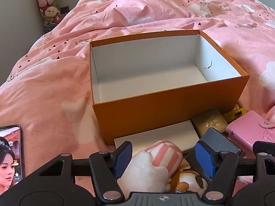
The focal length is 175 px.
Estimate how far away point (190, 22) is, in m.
0.647
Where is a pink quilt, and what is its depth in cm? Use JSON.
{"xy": [46, 87], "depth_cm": 28.6}
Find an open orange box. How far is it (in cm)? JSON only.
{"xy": [170, 108], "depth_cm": 29.8}
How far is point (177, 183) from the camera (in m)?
0.230
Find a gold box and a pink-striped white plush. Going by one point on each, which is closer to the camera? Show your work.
Gold box: pixel (209, 121), depth ≈ 32.5 cm
Pink-striped white plush: pixel (158, 157), depth ≈ 23.3 cm
Compare the depths: 23.3 < 32.5
Closer: pink-striped white plush
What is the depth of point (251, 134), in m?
0.269
